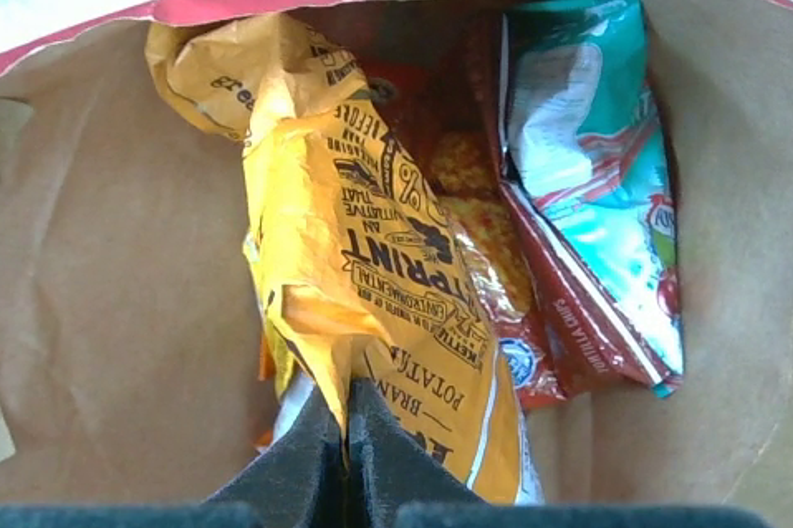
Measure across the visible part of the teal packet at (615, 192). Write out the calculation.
True size ≈ 5.6 cm
Endpoints: (525, 206), (670, 184)
Size in the image = √((670 - 525)² + (206 - 184)²) = 147 px
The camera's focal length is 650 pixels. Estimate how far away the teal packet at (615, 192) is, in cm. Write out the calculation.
Depth = focal length · true size / size in the image = 650 · 5.6 / 147 = 24.8 cm
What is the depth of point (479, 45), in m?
0.262
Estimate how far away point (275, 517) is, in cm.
7.3
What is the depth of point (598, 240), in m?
0.242
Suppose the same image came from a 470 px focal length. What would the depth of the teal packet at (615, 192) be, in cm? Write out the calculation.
Depth = focal length · true size / size in the image = 470 · 5.6 / 147 = 17.9 cm
